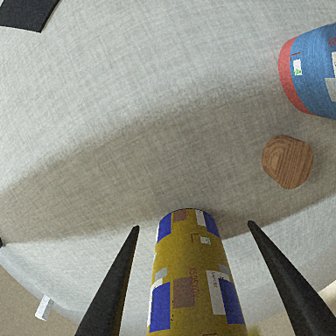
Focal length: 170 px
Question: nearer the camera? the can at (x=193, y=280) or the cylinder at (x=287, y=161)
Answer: It's the can.

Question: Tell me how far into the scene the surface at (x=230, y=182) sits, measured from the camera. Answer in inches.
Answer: Estimated at 5.0 inches.

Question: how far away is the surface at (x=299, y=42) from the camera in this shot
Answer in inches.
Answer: It's 2.6 inches away.

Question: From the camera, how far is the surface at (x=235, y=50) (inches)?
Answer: About 3.6 inches from the camera.

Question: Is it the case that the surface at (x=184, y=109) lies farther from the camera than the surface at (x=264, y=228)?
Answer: No.

